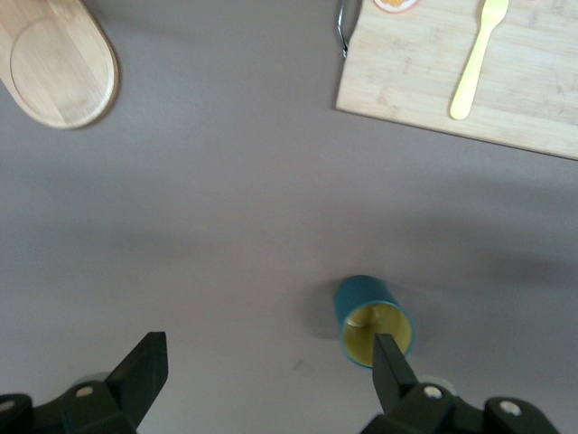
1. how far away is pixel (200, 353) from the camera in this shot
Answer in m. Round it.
Pixel (200, 353) is at a depth of 0.50 m.
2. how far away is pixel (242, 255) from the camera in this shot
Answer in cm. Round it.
Pixel (242, 255) has a depth from the camera of 47 cm.
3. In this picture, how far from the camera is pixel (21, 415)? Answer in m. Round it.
The camera sees pixel (21, 415) at a depth of 0.10 m.
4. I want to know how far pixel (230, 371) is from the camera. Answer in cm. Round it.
Pixel (230, 371) is at a depth of 50 cm.
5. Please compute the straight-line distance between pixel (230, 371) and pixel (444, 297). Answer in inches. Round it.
The distance of pixel (230, 371) from pixel (444, 297) is about 13 in.
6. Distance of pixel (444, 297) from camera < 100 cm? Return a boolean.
True
